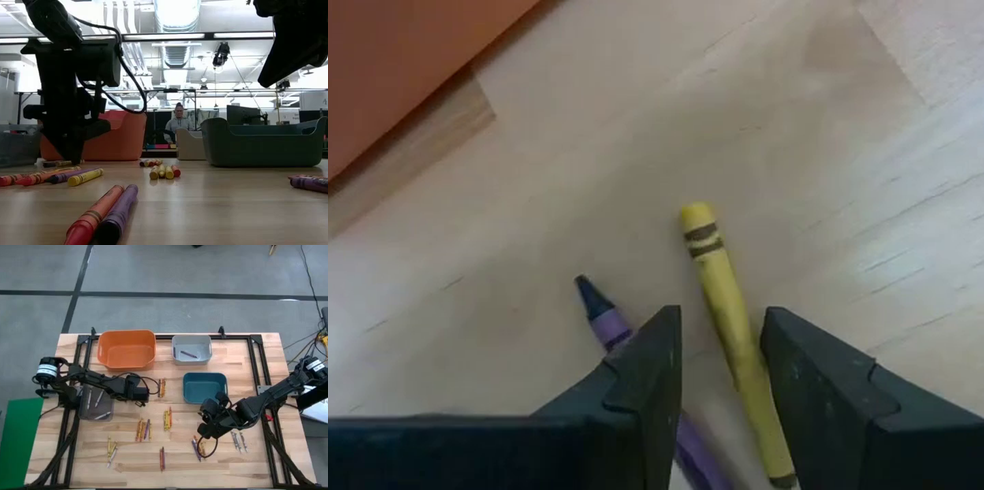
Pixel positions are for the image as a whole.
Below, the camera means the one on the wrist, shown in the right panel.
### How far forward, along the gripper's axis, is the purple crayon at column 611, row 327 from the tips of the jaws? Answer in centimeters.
approximately 0.6 cm

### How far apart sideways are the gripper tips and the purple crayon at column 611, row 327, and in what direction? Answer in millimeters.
left: 30 mm

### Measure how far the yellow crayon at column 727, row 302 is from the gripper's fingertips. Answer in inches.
approximately 0.2 in

